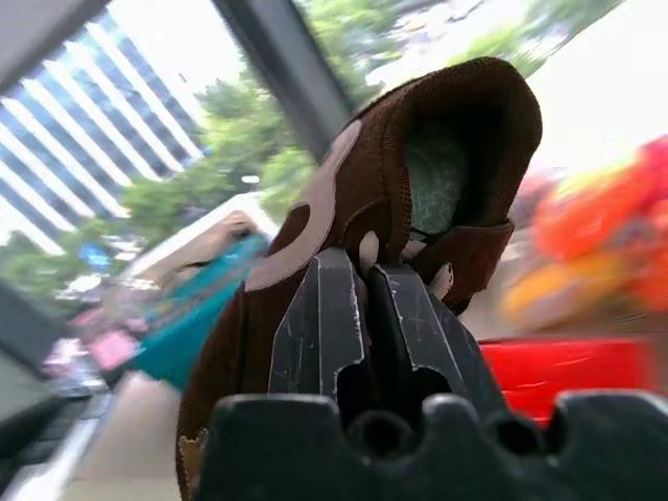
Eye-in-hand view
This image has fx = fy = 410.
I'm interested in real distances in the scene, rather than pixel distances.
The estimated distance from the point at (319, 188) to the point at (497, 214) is 5 cm.
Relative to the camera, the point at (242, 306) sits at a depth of 13 cm.
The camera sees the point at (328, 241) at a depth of 11 cm.
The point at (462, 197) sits 13 cm from the camera.
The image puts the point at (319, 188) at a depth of 12 cm.
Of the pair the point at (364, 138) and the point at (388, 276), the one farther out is the point at (364, 138).
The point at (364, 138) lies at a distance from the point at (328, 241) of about 3 cm.
